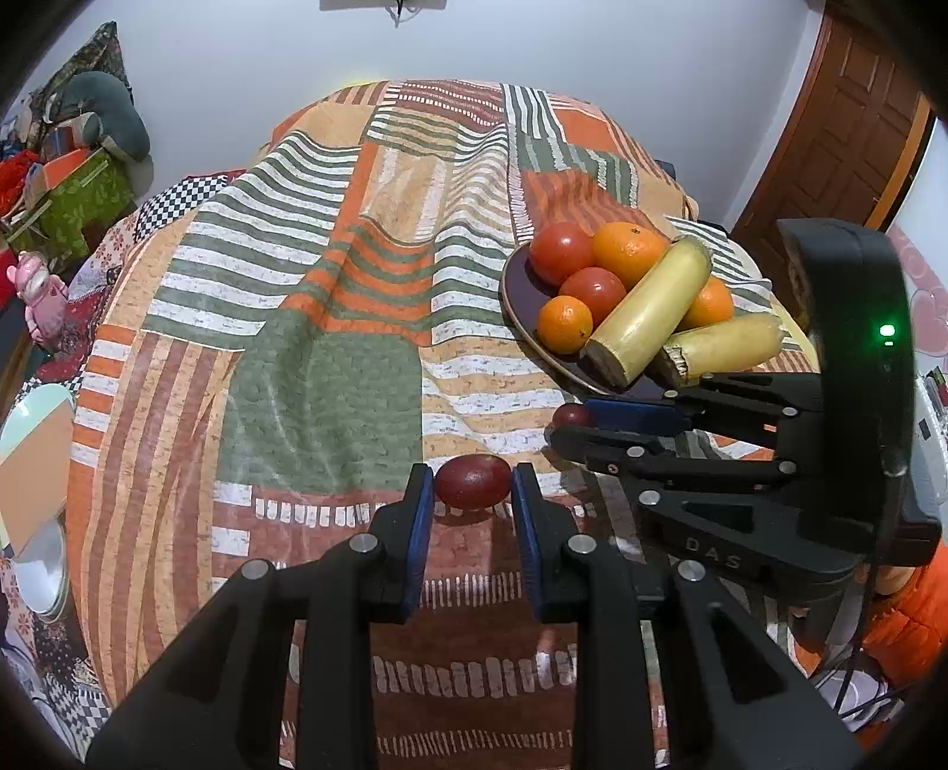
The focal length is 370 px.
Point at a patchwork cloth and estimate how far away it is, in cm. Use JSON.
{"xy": [311, 335], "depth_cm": 19.1}
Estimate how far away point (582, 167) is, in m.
0.398
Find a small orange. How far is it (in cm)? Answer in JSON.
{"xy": [564, 321], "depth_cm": 19.5}
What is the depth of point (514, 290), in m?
0.235
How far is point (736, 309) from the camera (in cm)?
30.1
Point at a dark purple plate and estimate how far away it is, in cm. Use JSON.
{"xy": [525, 292], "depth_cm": 23.9}
